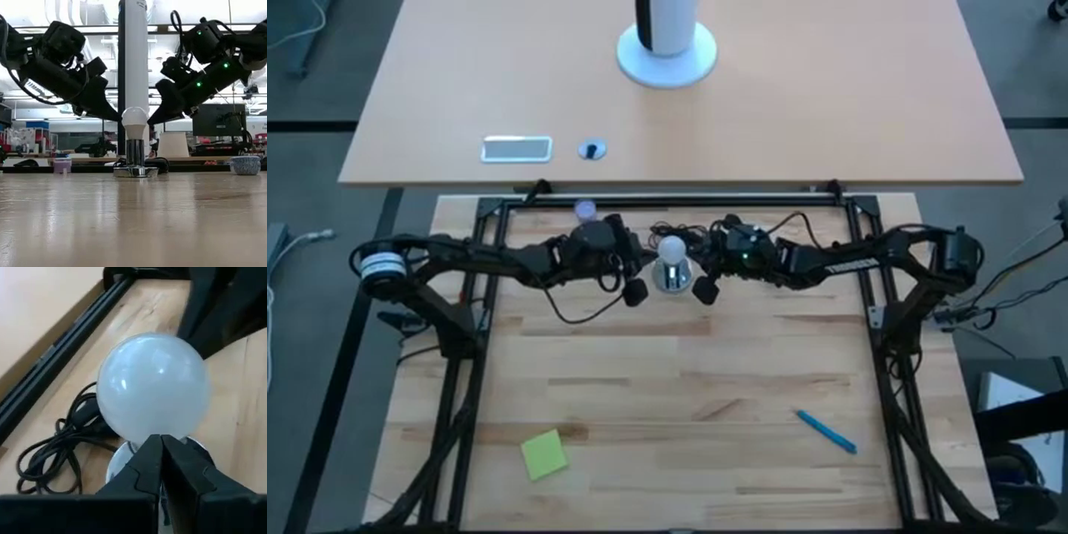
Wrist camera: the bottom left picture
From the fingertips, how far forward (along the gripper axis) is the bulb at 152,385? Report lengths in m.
0.013 meters.

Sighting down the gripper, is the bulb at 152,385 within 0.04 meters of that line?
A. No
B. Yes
B

